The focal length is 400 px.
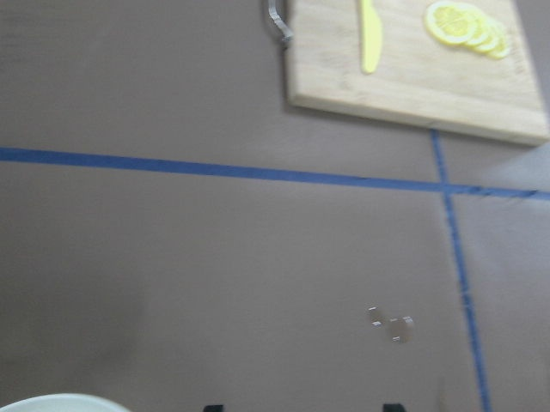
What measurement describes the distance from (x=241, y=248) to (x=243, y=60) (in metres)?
0.174

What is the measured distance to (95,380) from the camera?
0.245 meters

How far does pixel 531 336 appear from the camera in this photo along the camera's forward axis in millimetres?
385

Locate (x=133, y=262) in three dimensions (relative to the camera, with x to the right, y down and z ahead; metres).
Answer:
(-0.097, 0.037, 0.275)

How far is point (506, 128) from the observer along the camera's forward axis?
0.442 m

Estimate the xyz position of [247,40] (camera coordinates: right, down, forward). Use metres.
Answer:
(-0.026, -0.156, 0.371)

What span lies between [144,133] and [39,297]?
0.136 metres

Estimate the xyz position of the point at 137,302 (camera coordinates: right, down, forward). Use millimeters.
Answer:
(-92, 63, 268)

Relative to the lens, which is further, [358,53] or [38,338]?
[358,53]

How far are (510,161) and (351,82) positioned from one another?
0.222 meters

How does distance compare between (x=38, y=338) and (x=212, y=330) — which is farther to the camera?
(x=212, y=330)

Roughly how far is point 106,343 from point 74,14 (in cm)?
25.6

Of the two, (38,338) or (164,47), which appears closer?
(38,338)

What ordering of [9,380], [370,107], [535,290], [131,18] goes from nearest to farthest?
[9,380] → [131,18] → [370,107] → [535,290]

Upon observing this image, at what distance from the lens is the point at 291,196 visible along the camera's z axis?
33.6cm

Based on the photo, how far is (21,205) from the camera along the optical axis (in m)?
0.261

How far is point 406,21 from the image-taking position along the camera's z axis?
17.07 inches

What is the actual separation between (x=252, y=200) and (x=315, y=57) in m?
0.154

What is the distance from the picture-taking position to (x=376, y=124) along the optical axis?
396 millimetres

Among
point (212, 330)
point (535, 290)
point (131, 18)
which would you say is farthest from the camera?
point (535, 290)

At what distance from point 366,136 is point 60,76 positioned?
0.871 feet

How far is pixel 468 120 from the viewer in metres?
0.422

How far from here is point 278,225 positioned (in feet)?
1.059
